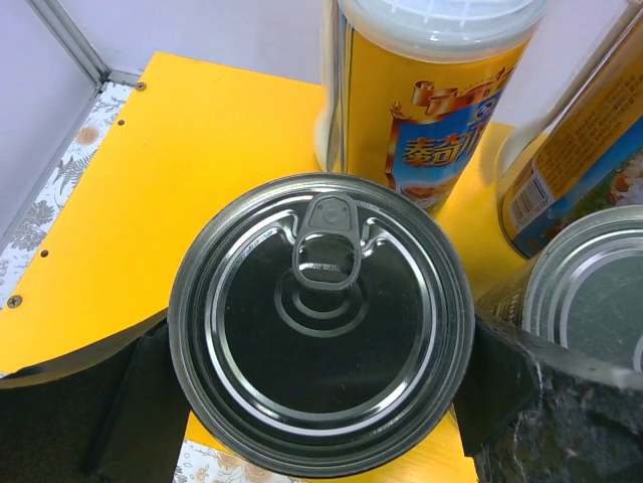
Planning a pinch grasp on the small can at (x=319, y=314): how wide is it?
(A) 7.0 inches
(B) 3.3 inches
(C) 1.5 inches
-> (B) 3.3 inches
